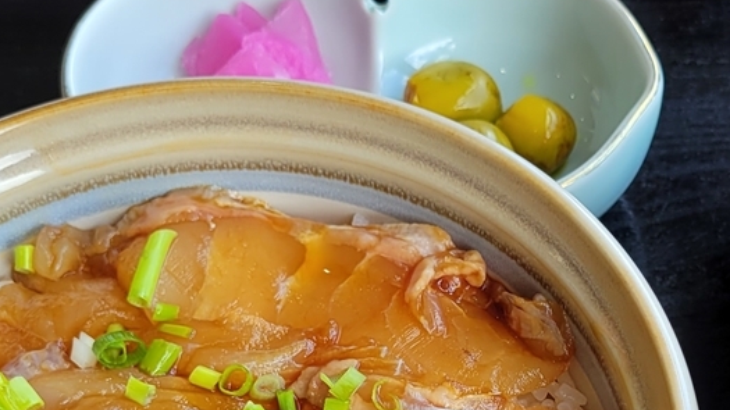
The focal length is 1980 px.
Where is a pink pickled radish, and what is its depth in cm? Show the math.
Pixel: (259, 46)
Endpoints: (182, 53), (319, 45)
Apparent size = √((319 - 182)² + (53 - 45)²) = 137 px
Actual size ≈ 3.2 cm
Depth = focal length · actual size / apparent size = 1980 · 3.2 / 137 = 46.2 cm
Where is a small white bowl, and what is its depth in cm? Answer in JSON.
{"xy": [402, 38], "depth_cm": 47.3}
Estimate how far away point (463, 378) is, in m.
0.383
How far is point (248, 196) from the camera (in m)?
0.397
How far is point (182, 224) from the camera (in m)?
0.389
